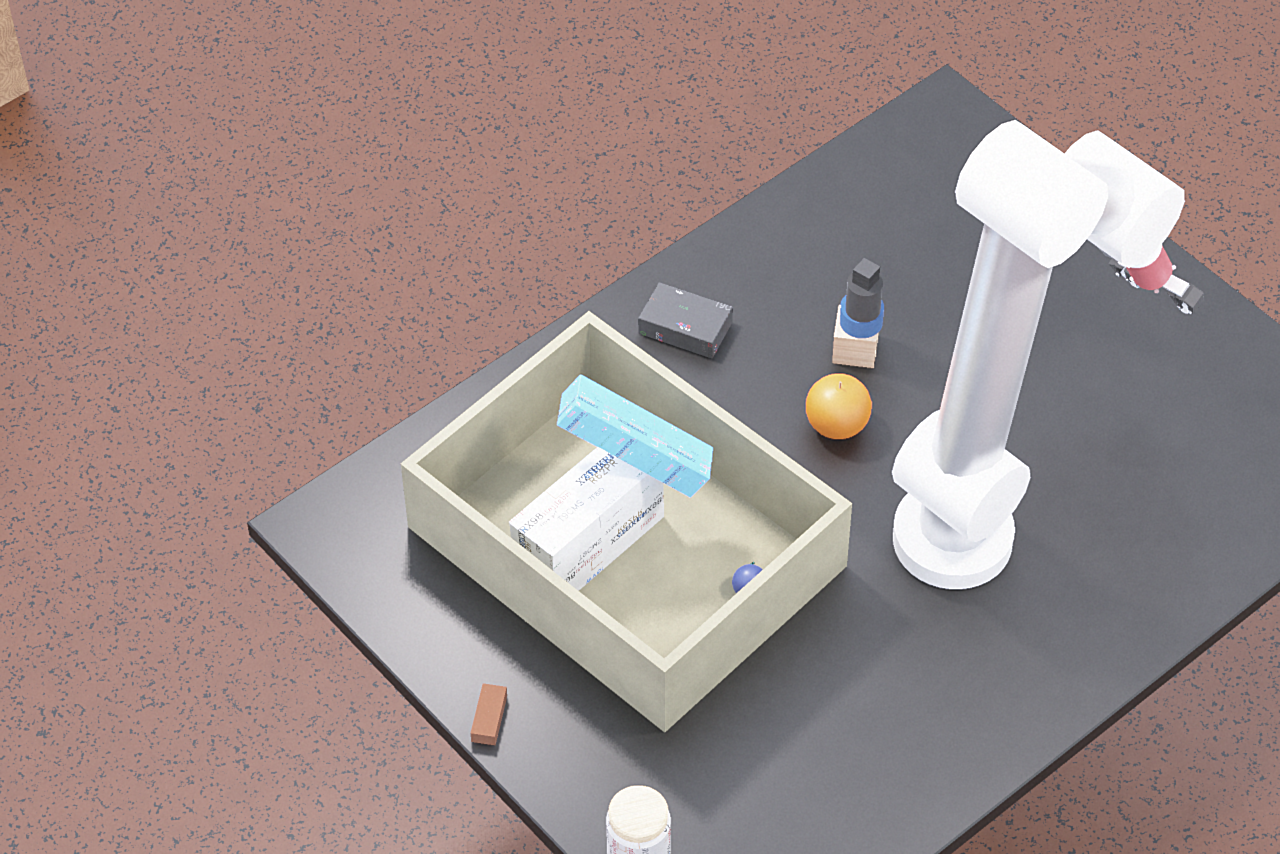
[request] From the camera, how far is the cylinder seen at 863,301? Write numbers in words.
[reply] three hundred forty-nine centimetres
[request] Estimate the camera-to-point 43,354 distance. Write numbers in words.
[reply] four hundred fifty centimetres
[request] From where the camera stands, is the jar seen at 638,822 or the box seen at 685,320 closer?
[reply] the jar
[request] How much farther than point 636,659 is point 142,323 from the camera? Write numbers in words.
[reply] one hundred thirty-two centimetres
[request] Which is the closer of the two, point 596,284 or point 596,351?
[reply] point 596,351
